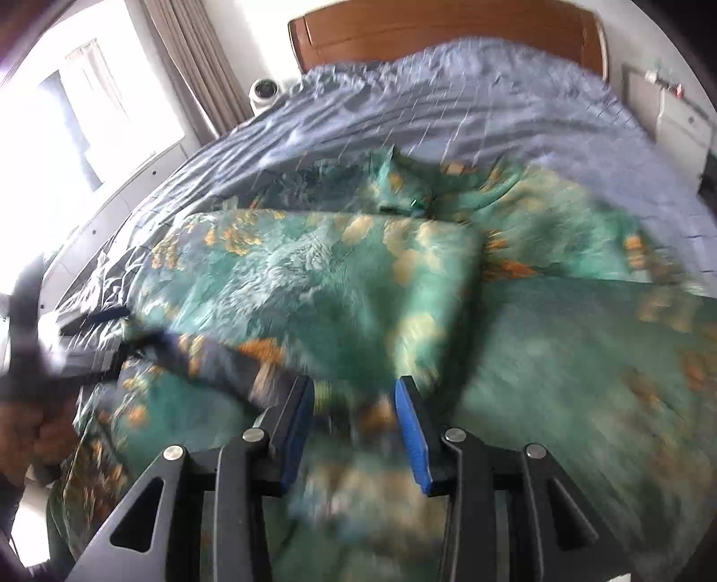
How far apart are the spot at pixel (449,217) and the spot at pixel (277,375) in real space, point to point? 18.6 centimeters.
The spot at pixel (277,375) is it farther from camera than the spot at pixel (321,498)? Yes.
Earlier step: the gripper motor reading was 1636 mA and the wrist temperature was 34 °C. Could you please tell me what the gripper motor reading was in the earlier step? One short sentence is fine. The gripper motor reading was 1636 mA.
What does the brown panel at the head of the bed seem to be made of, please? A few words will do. It looks like wood.
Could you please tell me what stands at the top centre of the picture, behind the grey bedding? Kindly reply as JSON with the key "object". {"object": "headboard"}
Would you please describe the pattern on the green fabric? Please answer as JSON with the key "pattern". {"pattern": "floral print in orange and yellow tones"}
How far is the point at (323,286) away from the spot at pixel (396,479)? 11.8 centimeters.
